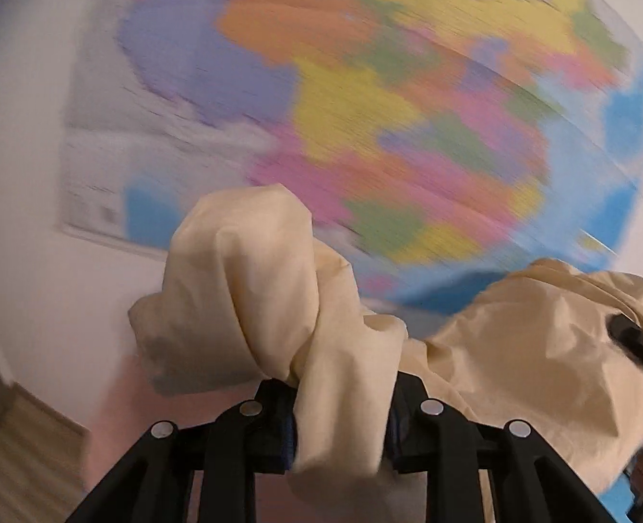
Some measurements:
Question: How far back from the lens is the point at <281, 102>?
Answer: 30.0 centimeters

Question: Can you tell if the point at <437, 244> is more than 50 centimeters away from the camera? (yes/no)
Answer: no

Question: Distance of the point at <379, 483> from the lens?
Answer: 7.4 centimeters

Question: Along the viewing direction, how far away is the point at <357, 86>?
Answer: 28.5 centimeters

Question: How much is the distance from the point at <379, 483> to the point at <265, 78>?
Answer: 36.7 centimeters

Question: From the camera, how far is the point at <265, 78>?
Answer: 28.9 centimeters

